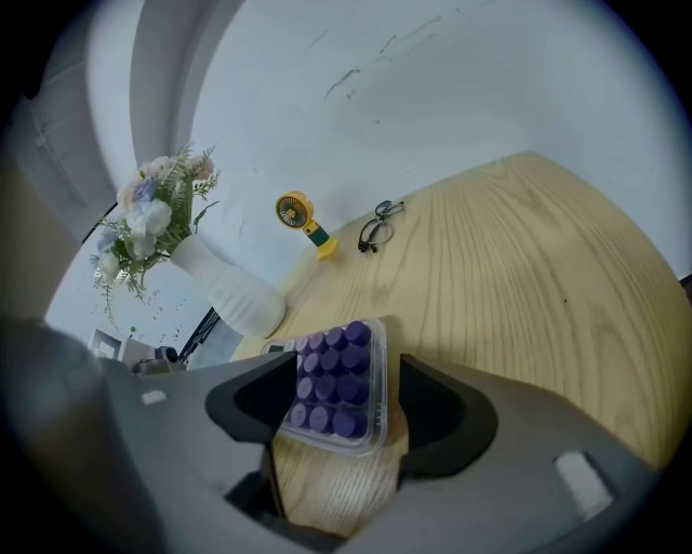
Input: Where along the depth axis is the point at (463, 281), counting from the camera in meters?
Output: I'd say 0.110 metres.
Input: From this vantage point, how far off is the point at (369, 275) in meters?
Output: Approximately 0.197 metres.
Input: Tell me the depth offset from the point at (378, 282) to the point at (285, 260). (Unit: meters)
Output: Around 0.471 metres deeper.
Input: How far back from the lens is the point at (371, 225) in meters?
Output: Approximately 0.292 metres.
